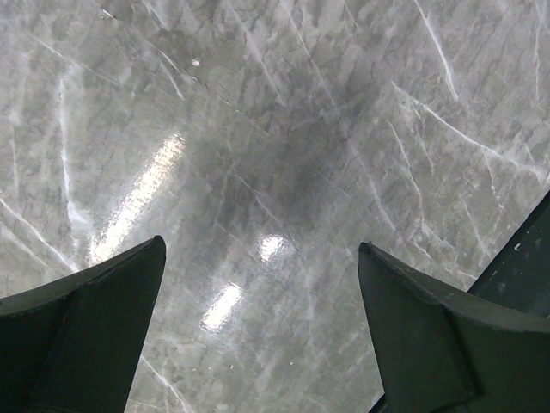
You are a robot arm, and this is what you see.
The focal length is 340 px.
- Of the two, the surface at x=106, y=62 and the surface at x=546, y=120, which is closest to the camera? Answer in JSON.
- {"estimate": "surface at x=106, y=62"}
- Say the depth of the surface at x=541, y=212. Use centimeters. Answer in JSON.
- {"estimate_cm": 25}
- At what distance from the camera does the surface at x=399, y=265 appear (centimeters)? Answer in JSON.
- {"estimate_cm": 11}
